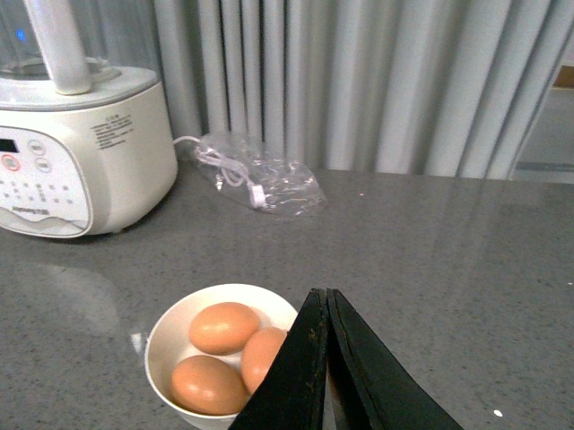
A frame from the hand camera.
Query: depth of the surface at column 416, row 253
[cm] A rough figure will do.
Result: 44 centimetres
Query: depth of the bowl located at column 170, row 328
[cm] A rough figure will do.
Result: 28 centimetres
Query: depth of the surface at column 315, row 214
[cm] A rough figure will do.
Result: 52 centimetres
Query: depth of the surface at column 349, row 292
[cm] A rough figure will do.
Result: 38 centimetres
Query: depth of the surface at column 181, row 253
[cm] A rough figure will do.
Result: 44 centimetres
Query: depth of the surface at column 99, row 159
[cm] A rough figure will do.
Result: 38 centimetres
